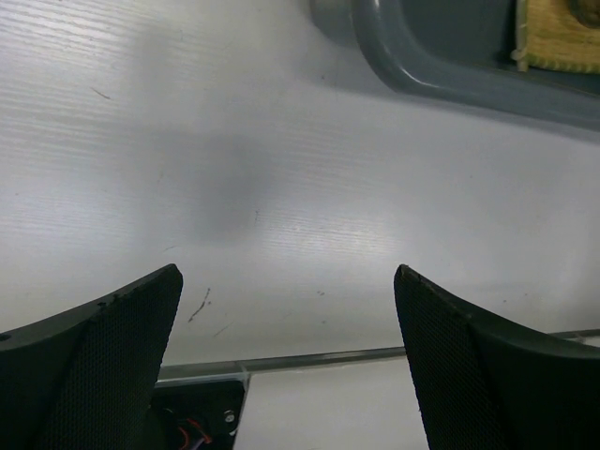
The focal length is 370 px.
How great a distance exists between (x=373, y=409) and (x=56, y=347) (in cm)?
50.8

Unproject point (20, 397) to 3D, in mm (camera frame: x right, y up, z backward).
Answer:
(-49, -30, -64)

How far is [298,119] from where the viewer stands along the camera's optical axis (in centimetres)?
30.5

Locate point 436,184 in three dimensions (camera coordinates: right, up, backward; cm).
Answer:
(14.4, 4.7, -38.7)

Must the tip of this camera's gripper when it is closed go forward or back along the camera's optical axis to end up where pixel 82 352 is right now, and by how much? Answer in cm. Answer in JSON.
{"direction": "back", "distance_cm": 6.8}

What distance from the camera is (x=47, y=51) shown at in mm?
229

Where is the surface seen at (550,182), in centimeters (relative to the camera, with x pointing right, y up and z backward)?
(31.1, 5.7, -45.1)

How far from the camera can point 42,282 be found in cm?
28.4

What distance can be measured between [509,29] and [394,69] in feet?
0.833

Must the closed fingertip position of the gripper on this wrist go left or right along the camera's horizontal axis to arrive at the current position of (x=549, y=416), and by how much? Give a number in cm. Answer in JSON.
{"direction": "right", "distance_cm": 4.6}

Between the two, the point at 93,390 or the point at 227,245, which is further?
the point at 227,245

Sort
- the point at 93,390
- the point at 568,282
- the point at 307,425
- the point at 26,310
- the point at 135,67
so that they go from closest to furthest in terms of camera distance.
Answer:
the point at 93,390 → the point at 135,67 → the point at 26,310 → the point at 307,425 → the point at 568,282

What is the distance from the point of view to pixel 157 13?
24.1 centimetres

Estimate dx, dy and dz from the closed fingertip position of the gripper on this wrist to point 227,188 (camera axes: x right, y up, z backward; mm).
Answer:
(-54, 50, -158)

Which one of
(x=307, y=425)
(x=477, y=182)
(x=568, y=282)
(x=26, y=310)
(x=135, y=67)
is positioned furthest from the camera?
(x=568, y=282)

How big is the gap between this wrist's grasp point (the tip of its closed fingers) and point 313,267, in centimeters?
22.6

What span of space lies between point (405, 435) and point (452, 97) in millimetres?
551

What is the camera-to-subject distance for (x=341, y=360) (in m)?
0.442

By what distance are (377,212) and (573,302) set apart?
44.7 cm

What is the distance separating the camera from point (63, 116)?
245 millimetres

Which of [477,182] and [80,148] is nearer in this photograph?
[80,148]

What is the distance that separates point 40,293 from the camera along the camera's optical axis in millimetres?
287

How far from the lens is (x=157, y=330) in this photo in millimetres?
124

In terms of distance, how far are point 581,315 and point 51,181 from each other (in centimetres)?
77.0

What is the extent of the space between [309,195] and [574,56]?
11.85 inches

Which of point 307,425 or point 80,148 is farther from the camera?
point 307,425

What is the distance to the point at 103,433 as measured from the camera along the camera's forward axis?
91 mm
